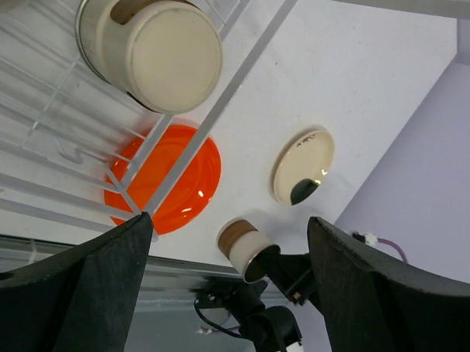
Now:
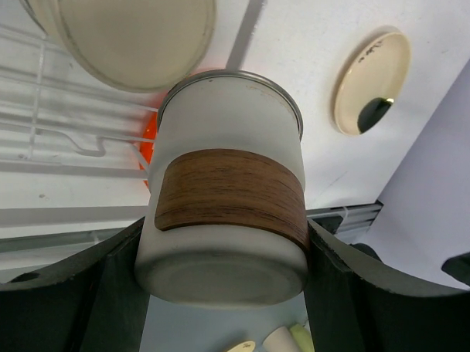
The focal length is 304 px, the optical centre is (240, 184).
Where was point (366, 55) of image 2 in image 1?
[302, 142]
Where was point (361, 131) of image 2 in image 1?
[292, 203]
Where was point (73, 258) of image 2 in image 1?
on the gripper
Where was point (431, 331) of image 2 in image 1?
on the gripper
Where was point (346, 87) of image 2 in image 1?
[285, 163]
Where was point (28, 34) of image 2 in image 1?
[55, 53]
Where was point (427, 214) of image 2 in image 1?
hidden
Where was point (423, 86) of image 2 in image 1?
[342, 178]
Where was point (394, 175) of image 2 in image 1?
hidden
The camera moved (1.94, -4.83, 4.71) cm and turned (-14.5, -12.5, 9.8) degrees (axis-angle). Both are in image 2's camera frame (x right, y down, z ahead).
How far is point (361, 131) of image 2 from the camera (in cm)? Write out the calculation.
Match in image 1: (292, 203)
Lens distortion: small
With the camera's turn undone = (292, 203) rotated by (14.5, 12.5, -9.8) degrees = (362, 108)
Shift in y = 108 − 131 = -23 px
Pixels from centre = 108 − 184 = -76 px
Depth = (focal length × move down − pixels from centre × move ahead) ÷ shift = (304 × (-4.83) − (-76) × 4.71) ÷ (-23) = (-1468.32 − (-357.96)) ÷ (-23) = -1110.36 ÷ (-23) = 48.3 cm
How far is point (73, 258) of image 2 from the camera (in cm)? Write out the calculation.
Match in image 1: it moves with the camera, so can't triangulate
Depth by eye ≈ 9.2 cm
